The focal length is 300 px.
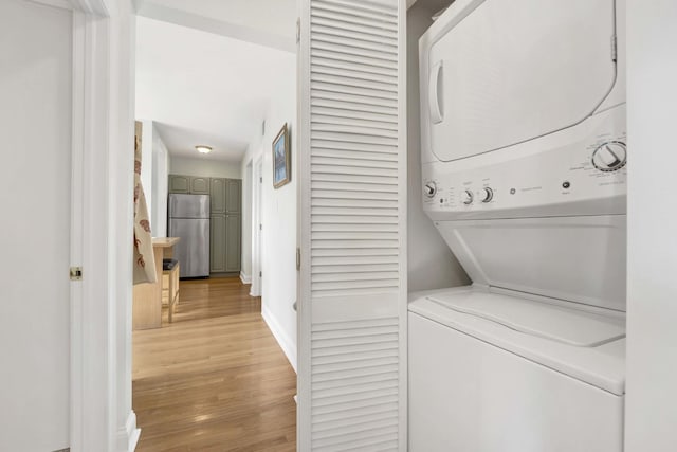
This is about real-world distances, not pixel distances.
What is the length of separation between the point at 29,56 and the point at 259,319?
2.85 m

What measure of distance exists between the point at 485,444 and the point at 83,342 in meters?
1.44

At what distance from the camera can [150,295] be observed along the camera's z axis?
3039mm

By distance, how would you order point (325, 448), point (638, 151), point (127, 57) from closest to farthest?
point (638, 151) < point (325, 448) < point (127, 57)

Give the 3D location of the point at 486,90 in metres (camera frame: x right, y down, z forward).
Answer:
(0.42, -0.38, 0.84)

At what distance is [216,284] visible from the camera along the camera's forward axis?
5344 millimetres

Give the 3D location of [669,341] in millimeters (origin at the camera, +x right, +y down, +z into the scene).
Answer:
(460, 160, 415)

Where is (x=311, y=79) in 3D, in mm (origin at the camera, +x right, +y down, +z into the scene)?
(-88, -474, 968)

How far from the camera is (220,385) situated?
2.02 meters

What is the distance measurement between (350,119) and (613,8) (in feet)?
2.15

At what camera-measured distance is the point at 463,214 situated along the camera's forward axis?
956mm

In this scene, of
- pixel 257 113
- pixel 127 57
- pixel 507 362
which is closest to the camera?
pixel 507 362

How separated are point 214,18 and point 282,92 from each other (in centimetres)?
118

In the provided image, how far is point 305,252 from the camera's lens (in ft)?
3.17

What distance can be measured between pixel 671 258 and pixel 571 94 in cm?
41

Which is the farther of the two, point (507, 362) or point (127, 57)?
point (127, 57)

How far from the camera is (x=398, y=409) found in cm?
103

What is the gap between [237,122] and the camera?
13.0 feet

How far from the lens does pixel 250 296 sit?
173 inches

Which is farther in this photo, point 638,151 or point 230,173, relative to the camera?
point 230,173

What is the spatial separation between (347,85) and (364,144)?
0.67 ft

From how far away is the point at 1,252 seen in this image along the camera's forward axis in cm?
110

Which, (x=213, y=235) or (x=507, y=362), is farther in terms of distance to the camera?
(x=213, y=235)
